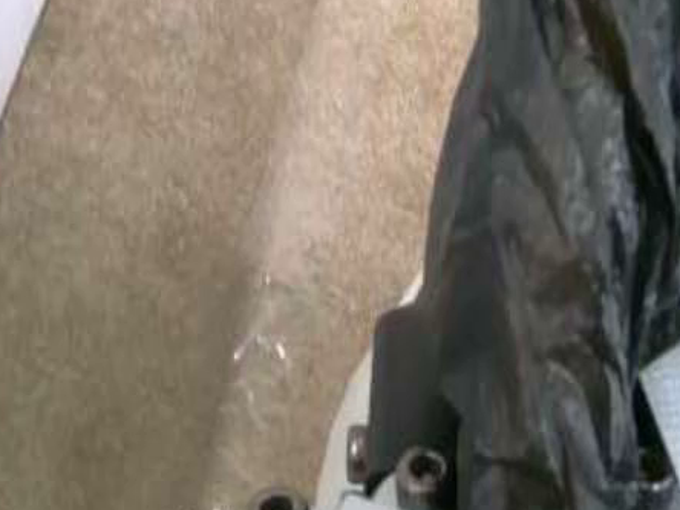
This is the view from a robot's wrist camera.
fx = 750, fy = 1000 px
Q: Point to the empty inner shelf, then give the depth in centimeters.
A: no empty inner shelf visible
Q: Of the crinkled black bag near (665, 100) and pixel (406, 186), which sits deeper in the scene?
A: pixel (406, 186)
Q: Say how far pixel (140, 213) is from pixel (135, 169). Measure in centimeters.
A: 2.1 cm
